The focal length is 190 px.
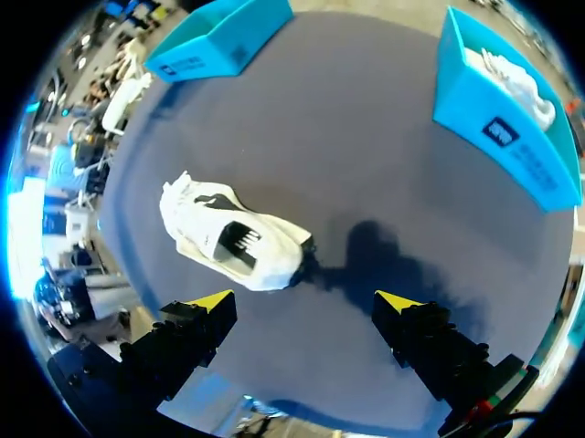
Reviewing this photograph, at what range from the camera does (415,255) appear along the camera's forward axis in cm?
24.0

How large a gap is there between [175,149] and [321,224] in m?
0.376

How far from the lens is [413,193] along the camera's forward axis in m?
0.244

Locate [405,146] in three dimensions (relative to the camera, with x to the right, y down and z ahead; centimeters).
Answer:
(15.2, -11.9, 24.8)

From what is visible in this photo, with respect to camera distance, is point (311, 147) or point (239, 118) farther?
point (239, 118)

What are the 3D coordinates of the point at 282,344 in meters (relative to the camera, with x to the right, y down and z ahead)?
(-0.037, 0.201, 0.275)

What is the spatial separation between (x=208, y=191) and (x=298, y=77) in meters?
0.269

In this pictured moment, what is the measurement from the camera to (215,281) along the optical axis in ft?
1.006

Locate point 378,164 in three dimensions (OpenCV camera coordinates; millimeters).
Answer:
(107, -87, 256)

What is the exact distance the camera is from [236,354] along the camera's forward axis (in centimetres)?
29.3

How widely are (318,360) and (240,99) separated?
0.505 metres

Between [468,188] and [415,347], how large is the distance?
29.2 centimetres

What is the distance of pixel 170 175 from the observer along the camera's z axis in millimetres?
348

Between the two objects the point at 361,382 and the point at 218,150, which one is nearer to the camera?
the point at 361,382

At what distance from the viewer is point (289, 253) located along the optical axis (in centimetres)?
20.1

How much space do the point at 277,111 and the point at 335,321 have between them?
1.176 feet

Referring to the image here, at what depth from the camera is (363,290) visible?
0.254 meters

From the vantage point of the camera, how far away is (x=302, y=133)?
283mm

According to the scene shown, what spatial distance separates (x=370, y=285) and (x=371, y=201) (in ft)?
0.391

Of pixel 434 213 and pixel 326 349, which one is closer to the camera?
pixel 434 213

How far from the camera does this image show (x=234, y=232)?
24.9 centimetres
